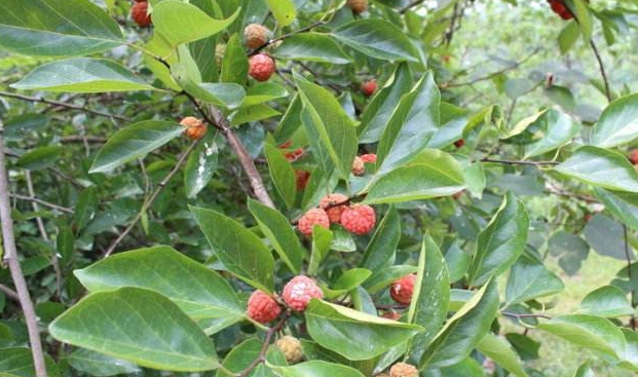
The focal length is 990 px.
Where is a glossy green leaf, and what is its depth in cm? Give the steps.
Location: (167, 281)
Edge pixels: (75, 271), (241, 304)
Span in pixels = √((241 − 75)² + (304 − 271)²) = 169 px
True span ≈ 9.6 cm
Distance = focal length × true span ÷ span in pixels = 990 × 9.6 ÷ 169 = 56.2 cm
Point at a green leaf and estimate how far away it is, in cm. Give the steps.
Location: (138, 331)
Edge pixels: (62, 314), (214, 349)
Span in pixels = √((214 − 62)² + (349 − 314)²) = 156 px
True span ≈ 8.0 cm
Distance = focal length × true span ÷ span in pixels = 990 × 8.0 ÷ 156 = 50.8 cm
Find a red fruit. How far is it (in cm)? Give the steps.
Location: (300, 293)
Edge pixels: (284, 300), (317, 286)
Span in pixels = √((317 − 284)² + (300 − 286)²) = 36 px
True span ≈ 2.2 cm
Distance = focal length × true span ÷ span in pixels = 990 × 2.2 ÷ 36 = 60.5 cm
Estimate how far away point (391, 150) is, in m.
0.660
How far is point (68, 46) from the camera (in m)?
0.630
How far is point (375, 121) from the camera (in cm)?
72.5
